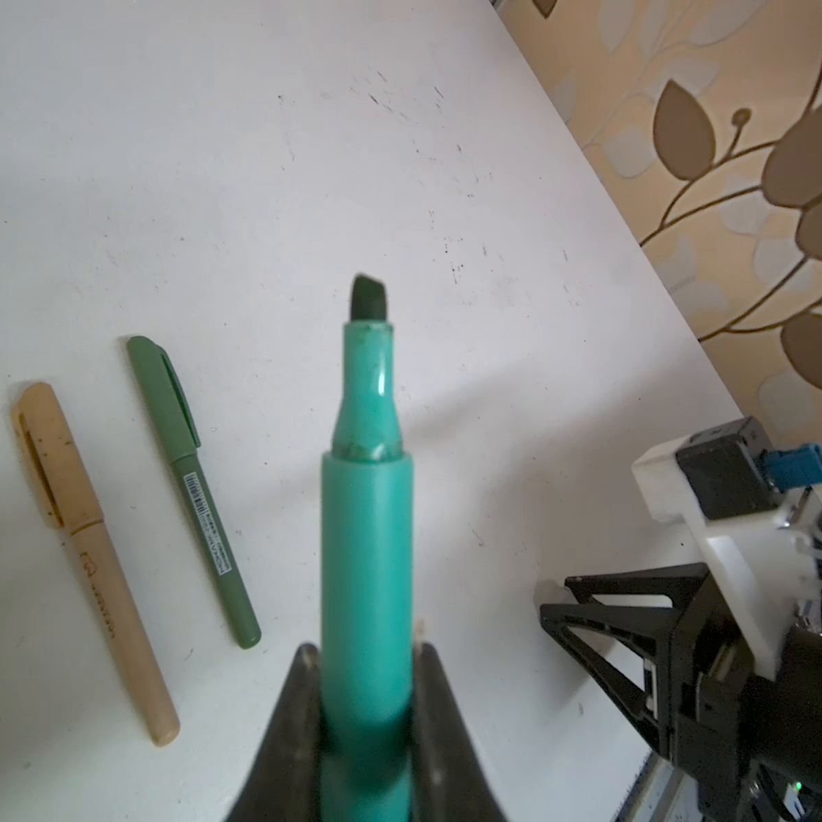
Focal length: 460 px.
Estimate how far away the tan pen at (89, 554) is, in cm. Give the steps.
Physical span ≈ 13.5 cm
Edges: (24, 390), (165, 744)
Span in the image = √((165 - 24)² + (744 - 390)²) = 381 px
Depth = focal length × physical span / span in the image = 460 × 13.5 / 381 = 16.3 cm
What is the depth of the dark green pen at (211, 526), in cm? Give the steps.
Physical span ≈ 13.5 cm
Edges: (141, 336), (255, 644)
Span in the image = √((255 - 141)² + (644 - 336)²) = 328 px
Depth = focal length × physical span / span in the image = 460 × 13.5 / 328 = 18.9 cm
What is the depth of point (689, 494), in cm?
20.2
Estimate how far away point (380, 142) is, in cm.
37.0
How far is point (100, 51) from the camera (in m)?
0.270
